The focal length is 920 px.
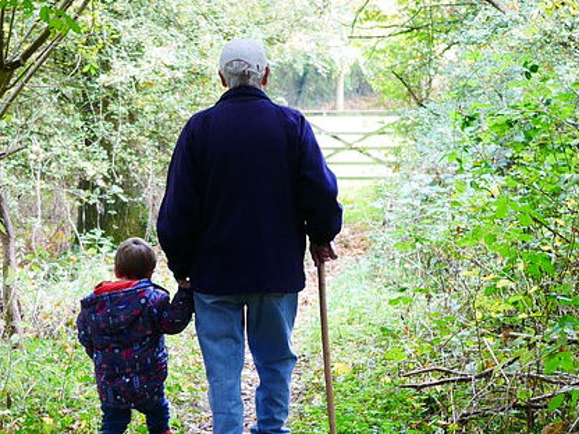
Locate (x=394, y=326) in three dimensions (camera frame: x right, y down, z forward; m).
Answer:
(0.88, 0.92, 7.73)

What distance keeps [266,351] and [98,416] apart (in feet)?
5.11

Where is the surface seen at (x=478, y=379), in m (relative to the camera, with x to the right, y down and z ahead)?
(1.06, 0.92, 5.22)

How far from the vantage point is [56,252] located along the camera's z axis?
464 inches

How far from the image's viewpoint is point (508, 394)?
16.4 ft

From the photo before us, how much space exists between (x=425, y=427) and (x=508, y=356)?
2.13 feet

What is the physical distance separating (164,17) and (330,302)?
479 cm

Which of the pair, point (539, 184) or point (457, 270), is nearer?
point (539, 184)

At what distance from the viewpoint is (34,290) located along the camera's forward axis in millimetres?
7898

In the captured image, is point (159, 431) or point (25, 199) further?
point (25, 199)

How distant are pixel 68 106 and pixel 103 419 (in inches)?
318

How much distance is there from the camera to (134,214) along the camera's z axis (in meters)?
13.5

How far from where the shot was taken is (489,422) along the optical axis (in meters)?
5.00

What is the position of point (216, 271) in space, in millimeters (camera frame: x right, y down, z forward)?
(-373, 280, 4647)

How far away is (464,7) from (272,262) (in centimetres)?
872

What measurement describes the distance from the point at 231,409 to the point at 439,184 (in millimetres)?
6919

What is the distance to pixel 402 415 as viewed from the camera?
5564 mm

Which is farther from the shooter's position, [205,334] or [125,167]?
[125,167]

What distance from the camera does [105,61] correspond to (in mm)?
12287

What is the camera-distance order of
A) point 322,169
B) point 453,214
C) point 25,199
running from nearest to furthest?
point 322,169, point 453,214, point 25,199

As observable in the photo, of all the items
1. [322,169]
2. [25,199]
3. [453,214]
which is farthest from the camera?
[25,199]

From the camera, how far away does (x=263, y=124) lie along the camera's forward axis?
4702 millimetres

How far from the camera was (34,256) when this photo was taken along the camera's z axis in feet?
20.6
